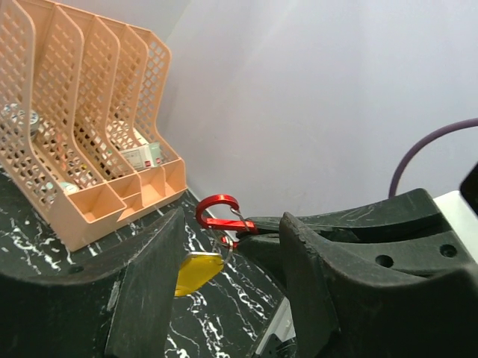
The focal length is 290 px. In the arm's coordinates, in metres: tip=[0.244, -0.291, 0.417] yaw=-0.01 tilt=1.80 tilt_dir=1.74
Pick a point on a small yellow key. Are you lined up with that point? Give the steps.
Small yellow key: pixel (199, 266)
Where the gripper would land if it went straight down: (221, 226)
Offset right in the image ≈ 0.008 m (measured parallel to the ground, though from here the point appears left of the landing spot)
Offset up in the image ≈ -0.001 m
Image right, in the arm's axes = (cos(yaw), sin(yaw)) = (cos(-0.01), sin(-0.01)) = (1.000, -0.010)
Image up, in the arm's axes = (-sin(yaw), cos(yaw)) = (0.010, 1.000)
Move = offset right × image right + offset up × image up = 0.008 × (1.000, -0.010) + (-0.001) × (0.010, 1.000) = (0.008, -0.001) m
Goal = tip + move = (0.244, -0.291) + (0.008, -0.001) = (0.252, -0.292) m
Length of the move = √(0.008² + (-0.001)²) = 0.008 m
Lined up (within 0.02 m)? 0.008 < 0.02, so yes
